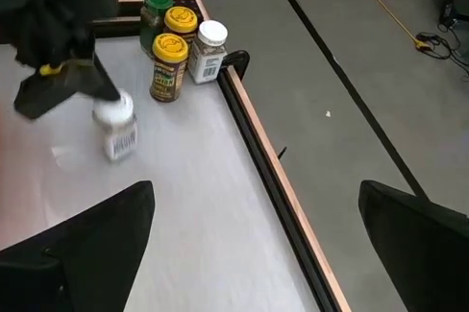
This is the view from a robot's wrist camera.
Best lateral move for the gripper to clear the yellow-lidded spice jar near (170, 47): right.
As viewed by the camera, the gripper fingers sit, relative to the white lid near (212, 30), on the right.
